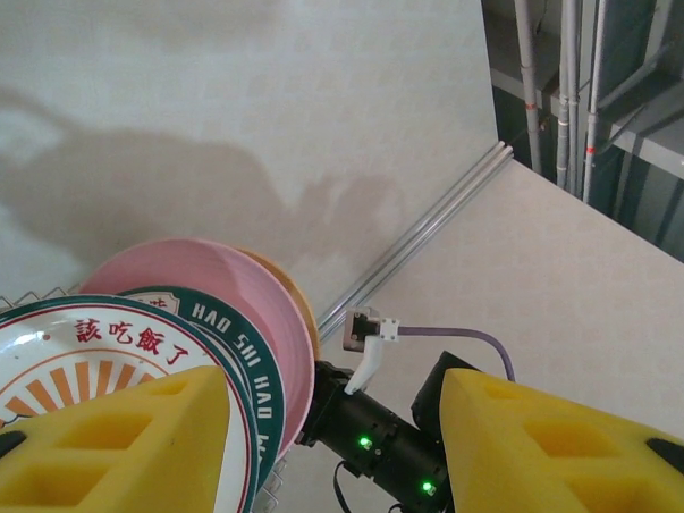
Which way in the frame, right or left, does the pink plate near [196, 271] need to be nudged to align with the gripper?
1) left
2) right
2

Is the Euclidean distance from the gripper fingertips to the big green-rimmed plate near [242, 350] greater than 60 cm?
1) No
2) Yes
1

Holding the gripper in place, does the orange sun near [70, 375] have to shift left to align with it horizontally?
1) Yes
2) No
2

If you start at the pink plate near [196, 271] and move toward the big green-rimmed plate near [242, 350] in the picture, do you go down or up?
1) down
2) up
1

